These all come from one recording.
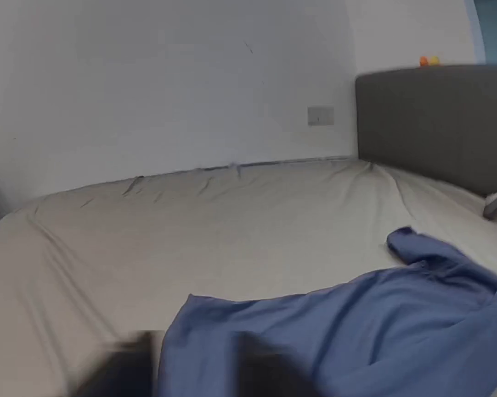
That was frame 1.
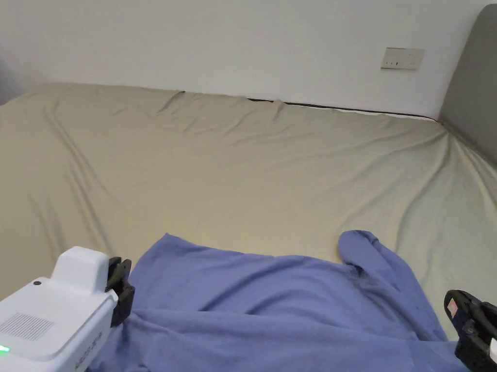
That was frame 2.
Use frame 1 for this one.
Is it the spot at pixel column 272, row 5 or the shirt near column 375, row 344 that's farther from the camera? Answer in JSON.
{"answer": "spot at pixel column 272, row 5"}
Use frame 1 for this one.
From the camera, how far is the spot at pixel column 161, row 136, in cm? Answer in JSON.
{"answer_cm": 127.2}
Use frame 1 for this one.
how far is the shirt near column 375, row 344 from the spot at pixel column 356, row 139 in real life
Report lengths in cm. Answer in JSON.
{"answer_cm": 149.4}
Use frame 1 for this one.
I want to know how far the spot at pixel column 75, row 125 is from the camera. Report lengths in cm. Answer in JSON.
{"answer_cm": 112.7}
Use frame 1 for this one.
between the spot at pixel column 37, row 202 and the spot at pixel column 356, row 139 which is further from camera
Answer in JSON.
{"answer": "spot at pixel column 356, row 139"}
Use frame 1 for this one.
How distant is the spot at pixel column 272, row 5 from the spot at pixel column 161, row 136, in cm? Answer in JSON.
{"answer_cm": 97.5}
